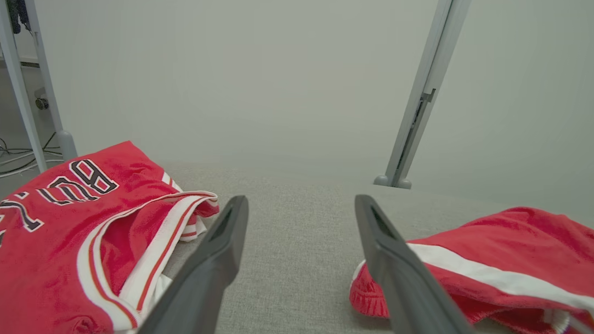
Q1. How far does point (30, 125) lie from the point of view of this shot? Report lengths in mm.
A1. 869 mm

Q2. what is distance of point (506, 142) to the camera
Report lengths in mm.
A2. 721 mm

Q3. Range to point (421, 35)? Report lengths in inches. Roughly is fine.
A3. 25 in

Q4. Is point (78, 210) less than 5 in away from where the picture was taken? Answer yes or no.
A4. No

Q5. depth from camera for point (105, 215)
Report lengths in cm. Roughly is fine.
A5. 25 cm

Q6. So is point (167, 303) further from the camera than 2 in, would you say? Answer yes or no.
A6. Yes

